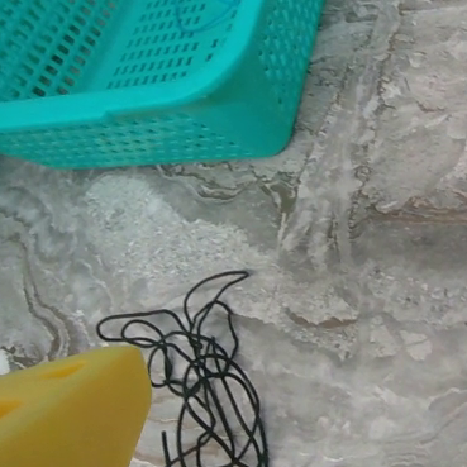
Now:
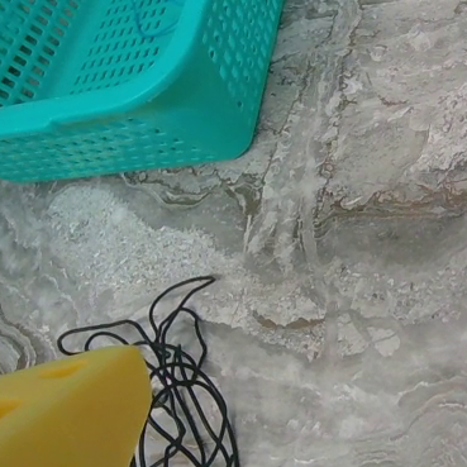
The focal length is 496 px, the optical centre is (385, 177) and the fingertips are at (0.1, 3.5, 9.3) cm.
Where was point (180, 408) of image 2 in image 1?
[211, 399]
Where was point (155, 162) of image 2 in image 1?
[193, 156]
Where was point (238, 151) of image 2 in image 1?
[275, 149]
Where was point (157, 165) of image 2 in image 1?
[194, 158]
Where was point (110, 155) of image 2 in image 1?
[151, 146]
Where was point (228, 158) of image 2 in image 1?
[264, 156]
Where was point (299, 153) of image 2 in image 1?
[335, 155]
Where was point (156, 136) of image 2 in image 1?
[200, 130]
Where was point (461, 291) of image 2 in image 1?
out of view
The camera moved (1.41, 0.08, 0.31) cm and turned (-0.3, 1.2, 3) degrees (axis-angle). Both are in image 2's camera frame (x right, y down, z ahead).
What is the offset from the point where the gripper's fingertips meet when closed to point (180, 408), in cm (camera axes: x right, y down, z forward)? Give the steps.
Match in image 1: (211, 399)
Lens distortion: small
Without the rotation = (211, 399) rotated by (0.3, -1.2, -3) degrees = (212, 407)
Parallax in x = 212 - 180 = 32 px
Pixels from centre = 212 - 385 = -173 px
Depth = (focal length × move right - pixels from centre × move ahead) / parallax = (496 × 1.41 - (-173) × 0.31) / 32 = (699.36 - (-53.63)) / 32 = 752.99 / 32 = 23.5 cm
Right of the camera ≈ -9.8 cm
Down from the camera ≈ 11.1 cm
Offset = (right, down, depth) - fingertips = (-9.8, 11.1, 23.5) - (0.1, 3.5, 9.3) = (-9.9, 7.6, 14.2) cm
Is that point where the fingertips would close? no
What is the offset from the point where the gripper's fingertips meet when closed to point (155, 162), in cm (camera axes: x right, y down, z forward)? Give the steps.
Match in image 1: (193, 156)
Lens distortion: small
Without the rotation = (193, 156) rotated by (0.3, -1.2, -3) degrees = (180, 164)
Parallax in x = 180 - 155 = 25 px
Pixels from centre = 180 - 385 = -205 px
Depth = (focal length × move right - pixels from centre × move ahead) / parallax = (496 × 1.41 - (-205) × 0.31) / 25 = (699.36 - (-63.55)) / 25 = 762.91 / 25 = 30.5 cm
Right of the camera ≈ -14.3 cm
Down from the camera ≈ -0.9 cm
Offset = (right, down, depth) - fingertips = (-14.3, -0.9, 30.5) - (0.1, 3.5, 9.3) = (-14.4, -4.4, 21.2) cm
Is that point where the fingertips would close? no
